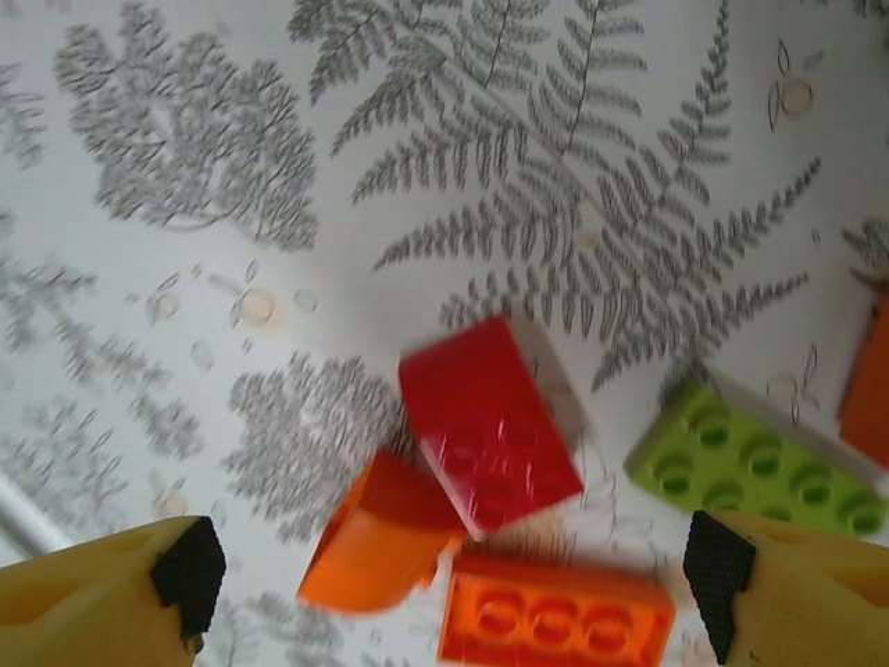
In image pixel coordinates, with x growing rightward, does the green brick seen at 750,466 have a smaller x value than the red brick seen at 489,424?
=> no
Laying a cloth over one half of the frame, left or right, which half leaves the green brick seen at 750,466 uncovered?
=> left
